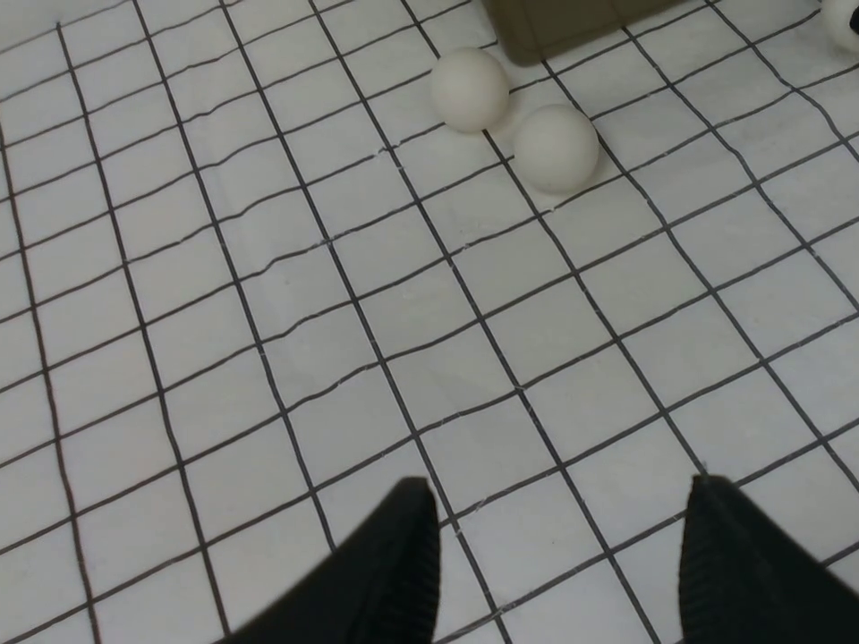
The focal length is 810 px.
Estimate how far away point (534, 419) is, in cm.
34.1
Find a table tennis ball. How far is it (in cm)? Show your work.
Position in the image: (468, 77)
Endpoints: (467, 47), (473, 131)
Apparent size = sqrt((473 - 467)**2 + (131 - 47)**2) = 84 px
Physical size ~ 4.0 cm
Distance from the camera = focal length * physical size / apparent size = 810 * 4.0 / 84 = 38.6 cm
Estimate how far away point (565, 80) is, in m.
0.430
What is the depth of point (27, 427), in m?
0.367
